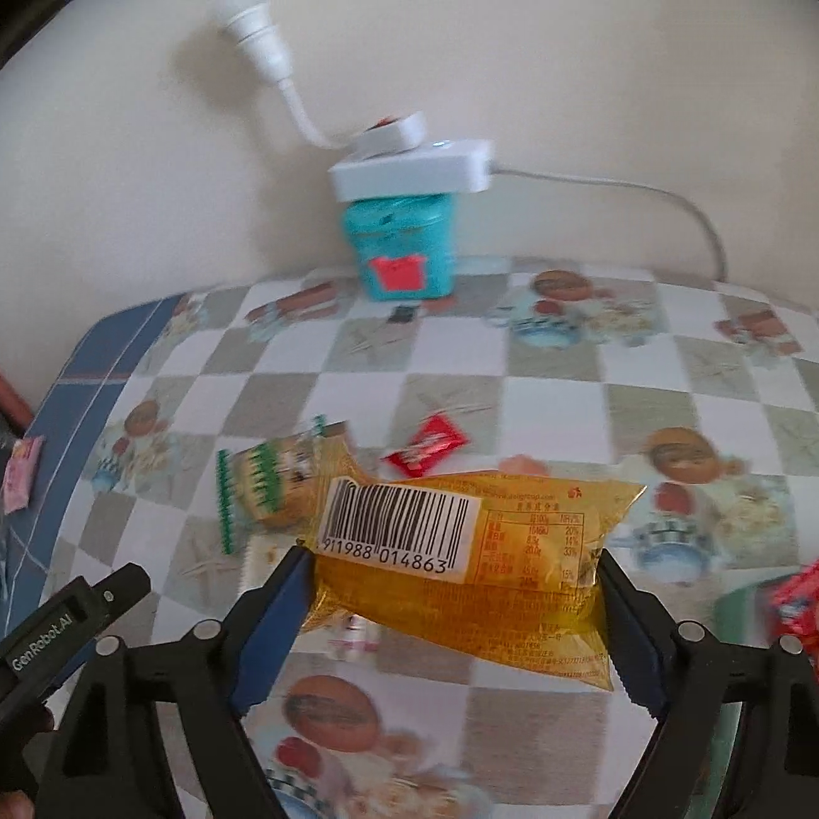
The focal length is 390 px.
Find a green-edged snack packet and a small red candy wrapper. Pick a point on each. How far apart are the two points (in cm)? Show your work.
Green-edged snack packet: pixel (261, 486), depth ≈ 20.4 cm
Small red candy wrapper: pixel (428, 443), depth ≈ 21.2 cm
Gap in the image plane ≈ 9.9 cm
Depth gap = 21.2 − 20.4 = 0.8 cm
Distance = √(gap in the image plane² + depth gap²) = √(9.9² + 0.8²) = 9.9 cm
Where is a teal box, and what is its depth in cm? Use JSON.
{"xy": [404, 252], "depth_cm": 26.4}
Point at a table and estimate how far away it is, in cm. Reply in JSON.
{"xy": [375, 390], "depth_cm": 26.0}
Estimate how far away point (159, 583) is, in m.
0.195
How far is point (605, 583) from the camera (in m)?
0.091
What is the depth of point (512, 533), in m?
0.097
